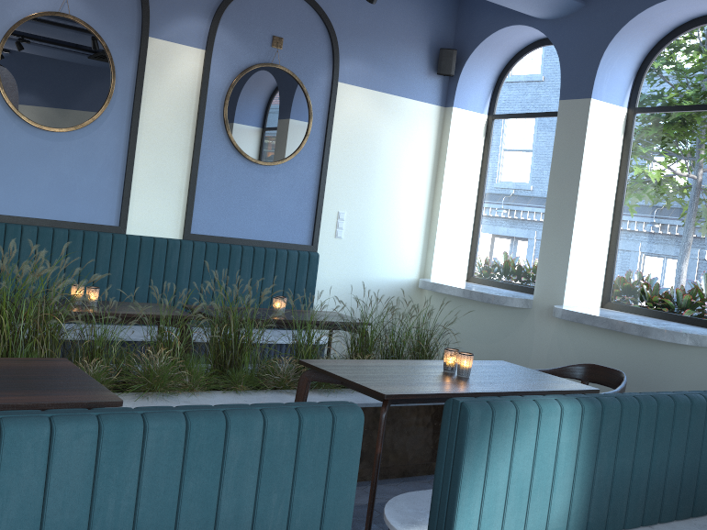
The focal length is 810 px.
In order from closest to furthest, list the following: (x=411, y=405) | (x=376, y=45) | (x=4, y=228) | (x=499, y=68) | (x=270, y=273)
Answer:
(x=411, y=405)
(x=4, y=228)
(x=270, y=273)
(x=376, y=45)
(x=499, y=68)

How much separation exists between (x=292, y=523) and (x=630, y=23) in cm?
540

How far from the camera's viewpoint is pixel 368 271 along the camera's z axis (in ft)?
25.1

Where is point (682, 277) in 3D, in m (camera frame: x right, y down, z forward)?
(2.53, 0.09, 6.40)

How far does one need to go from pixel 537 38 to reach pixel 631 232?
83.6 inches

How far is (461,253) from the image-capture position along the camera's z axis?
321 inches

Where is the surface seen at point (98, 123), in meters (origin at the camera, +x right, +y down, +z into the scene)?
(-1.91, -1.06, 5.99)

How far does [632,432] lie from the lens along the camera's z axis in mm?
3059

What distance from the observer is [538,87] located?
7679 mm

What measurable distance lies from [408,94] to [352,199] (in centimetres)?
116

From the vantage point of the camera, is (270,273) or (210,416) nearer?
(210,416)

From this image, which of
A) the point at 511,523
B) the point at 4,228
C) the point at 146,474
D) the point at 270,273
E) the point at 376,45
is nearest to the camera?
the point at 146,474

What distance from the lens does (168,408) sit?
6.65 ft

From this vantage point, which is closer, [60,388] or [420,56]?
[60,388]

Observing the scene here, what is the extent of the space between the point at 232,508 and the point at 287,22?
545 cm

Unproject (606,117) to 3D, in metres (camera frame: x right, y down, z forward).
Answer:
(2.06, -1.21, 6.72)

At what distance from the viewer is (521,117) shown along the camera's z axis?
7.79 m

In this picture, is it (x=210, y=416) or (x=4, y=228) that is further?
(x=4, y=228)

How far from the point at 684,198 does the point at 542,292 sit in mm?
1321

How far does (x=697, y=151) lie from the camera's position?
20.9 feet

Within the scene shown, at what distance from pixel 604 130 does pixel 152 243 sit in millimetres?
3757

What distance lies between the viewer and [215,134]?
21.5ft

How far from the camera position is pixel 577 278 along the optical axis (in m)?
6.73
